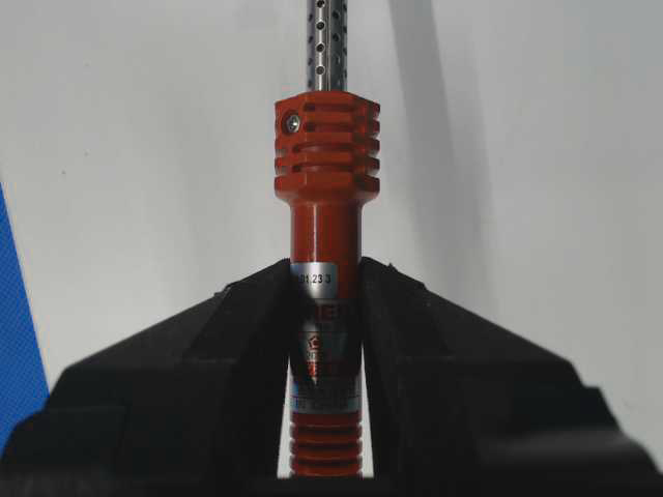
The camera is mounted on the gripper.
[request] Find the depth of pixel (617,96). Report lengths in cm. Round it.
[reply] 21 centimetres
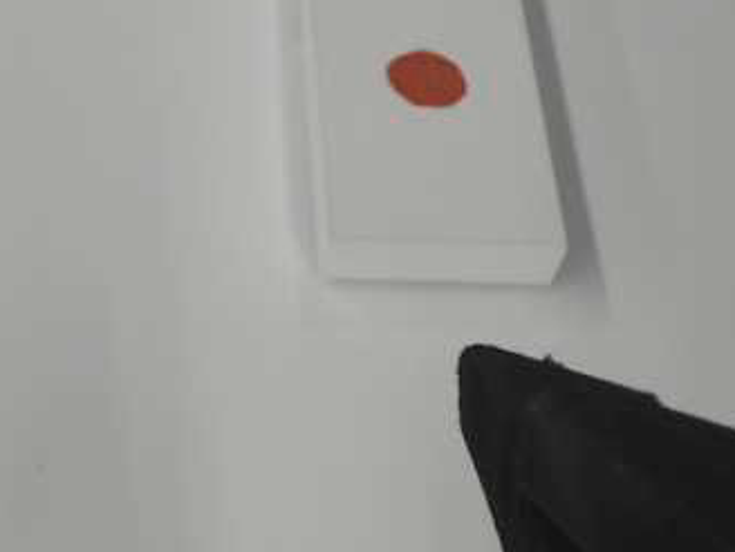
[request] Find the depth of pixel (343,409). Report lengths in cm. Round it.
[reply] 32 centimetres
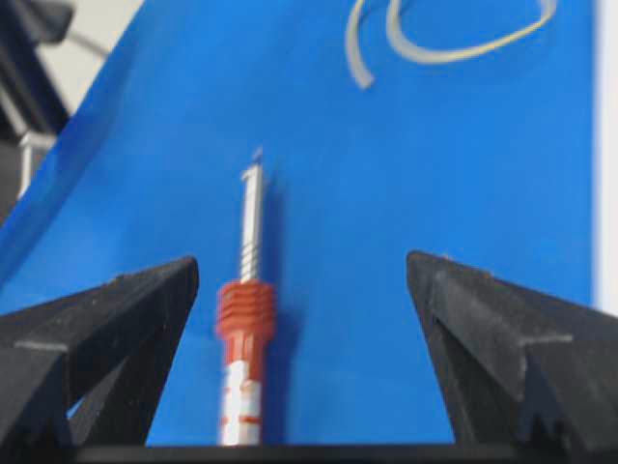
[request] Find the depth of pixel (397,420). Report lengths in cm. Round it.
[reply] 26 centimetres
